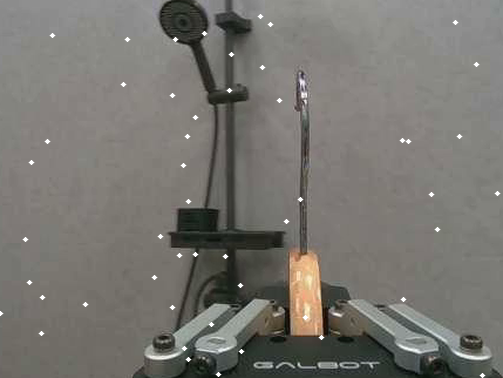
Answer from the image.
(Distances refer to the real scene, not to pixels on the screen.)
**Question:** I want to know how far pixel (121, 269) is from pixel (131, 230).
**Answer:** The direct distance between pixel (121, 269) and pixel (131, 230) works out to 0.12 metres.

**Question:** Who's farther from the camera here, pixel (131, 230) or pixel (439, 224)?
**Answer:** Between pixel (131, 230) and pixel (439, 224), the object deeper in the scene is pixel (131, 230).

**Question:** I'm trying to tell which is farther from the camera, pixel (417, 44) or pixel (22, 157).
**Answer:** In this photo, of pixel (417, 44) and pixel (22, 157), the more distant one is pixel (22, 157).

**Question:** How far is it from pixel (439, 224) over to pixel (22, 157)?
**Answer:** The distance separating pixel (439, 224) and pixel (22, 157) is roughly 1.34 metres.

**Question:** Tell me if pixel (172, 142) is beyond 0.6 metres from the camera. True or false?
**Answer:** true

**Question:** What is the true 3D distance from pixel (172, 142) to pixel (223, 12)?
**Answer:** The distance from pixel (172, 142) to pixel (223, 12) is 0.38 metres.

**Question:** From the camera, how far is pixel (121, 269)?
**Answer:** The z-distance from the camera to pixel (121, 269) is 1.38 metres.

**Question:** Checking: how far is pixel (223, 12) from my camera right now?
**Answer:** Seen from the camera, pixel (223, 12) lies at a depth of 1.26 metres.

